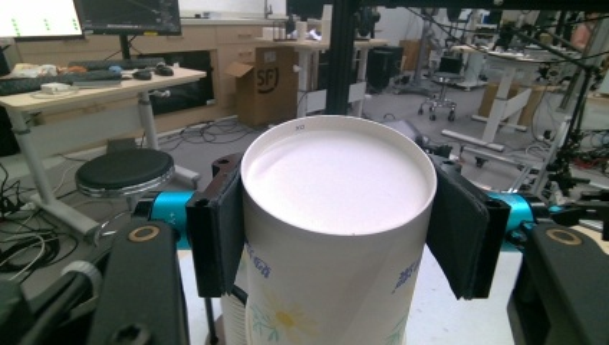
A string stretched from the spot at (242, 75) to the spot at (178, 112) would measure 0.64 metres.
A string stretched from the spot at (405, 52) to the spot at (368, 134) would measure 4.92 metres.
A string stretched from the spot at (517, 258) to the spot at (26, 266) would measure 1.61 metres.
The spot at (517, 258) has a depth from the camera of 0.44 metres.
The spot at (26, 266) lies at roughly 1.21 metres from the camera.
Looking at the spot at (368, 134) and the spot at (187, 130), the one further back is the spot at (187, 130).
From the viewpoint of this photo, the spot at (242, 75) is 2.45 metres away.
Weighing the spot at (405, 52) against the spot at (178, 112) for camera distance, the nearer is the spot at (178, 112).
